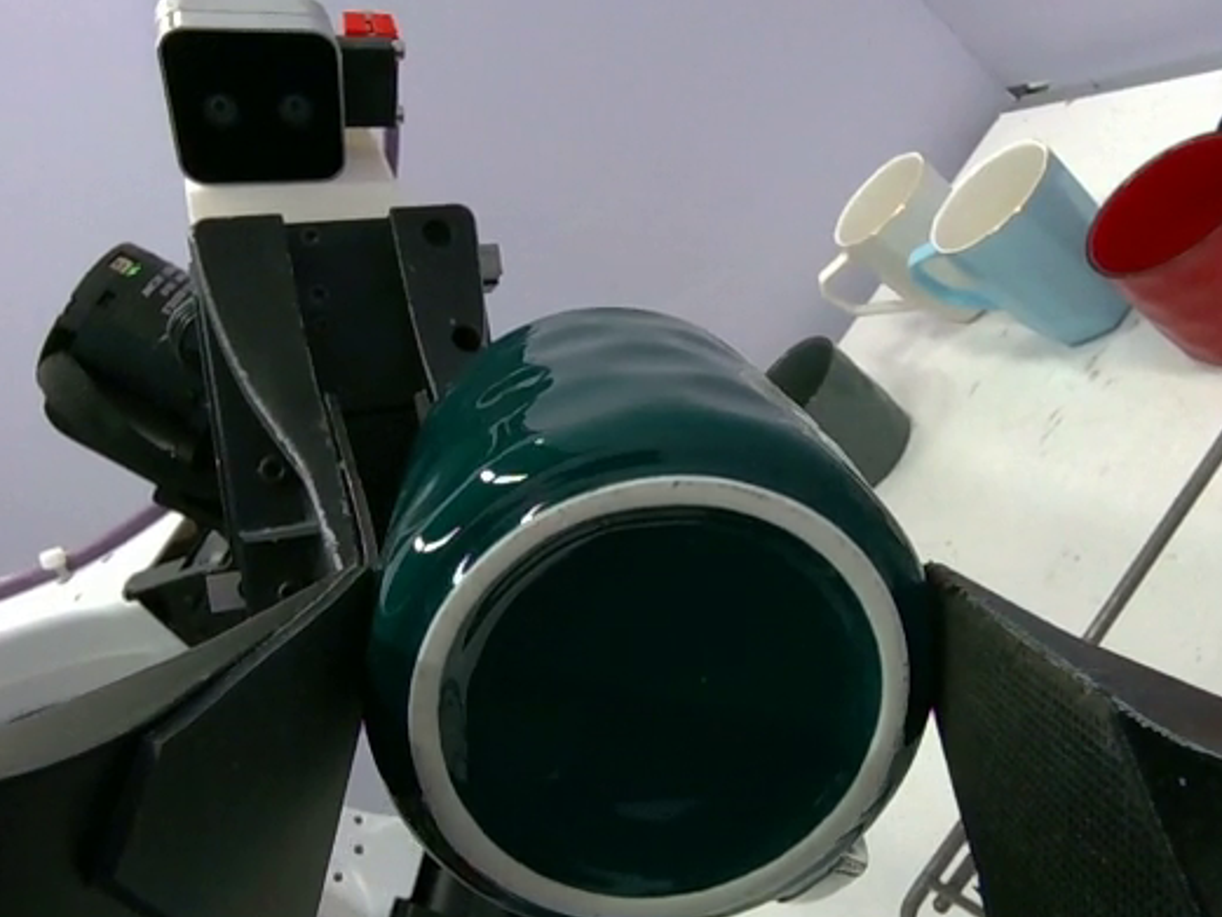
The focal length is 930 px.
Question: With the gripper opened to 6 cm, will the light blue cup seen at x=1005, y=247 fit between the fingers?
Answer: Nope.

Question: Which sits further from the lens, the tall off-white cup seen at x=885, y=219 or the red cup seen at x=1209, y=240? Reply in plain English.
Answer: Measured from the camera, the farther of the red cup seen at x=1209, y=240 and the tall off-white cup seen at x=885, y=219 is the tall off-white cup.

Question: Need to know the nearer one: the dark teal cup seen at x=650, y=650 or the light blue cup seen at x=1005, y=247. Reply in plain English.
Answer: In this photo, of the dark teal cup seen at x=650, y=650 and the light blue cup seen at x=1005, y=247, the one closer to the camera is the dark teal cup.

